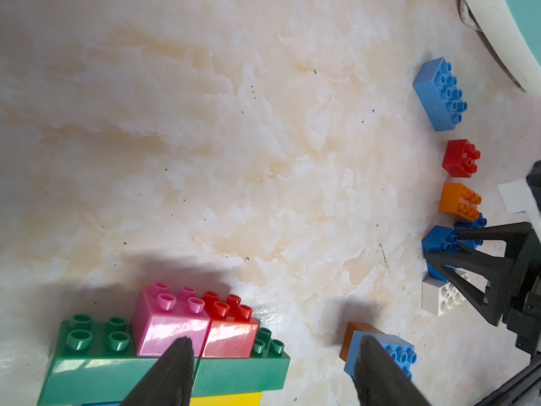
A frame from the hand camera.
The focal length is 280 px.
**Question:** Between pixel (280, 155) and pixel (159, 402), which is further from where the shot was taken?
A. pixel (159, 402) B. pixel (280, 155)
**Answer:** B. pixel (280, 155)

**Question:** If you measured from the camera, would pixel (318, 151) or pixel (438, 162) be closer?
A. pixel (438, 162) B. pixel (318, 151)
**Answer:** B. pixel (318, 151)

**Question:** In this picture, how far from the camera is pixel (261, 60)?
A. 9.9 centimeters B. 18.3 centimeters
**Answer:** B. 18.3 centimeters

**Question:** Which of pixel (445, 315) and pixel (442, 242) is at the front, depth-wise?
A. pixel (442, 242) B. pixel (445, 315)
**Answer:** A. pixel (442, 242)

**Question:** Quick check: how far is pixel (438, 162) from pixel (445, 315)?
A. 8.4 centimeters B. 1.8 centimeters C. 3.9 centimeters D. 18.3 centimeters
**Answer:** D. 18.3 centimeters

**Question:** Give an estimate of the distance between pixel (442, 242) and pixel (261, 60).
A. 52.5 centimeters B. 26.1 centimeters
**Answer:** B. 26.1 centimeters

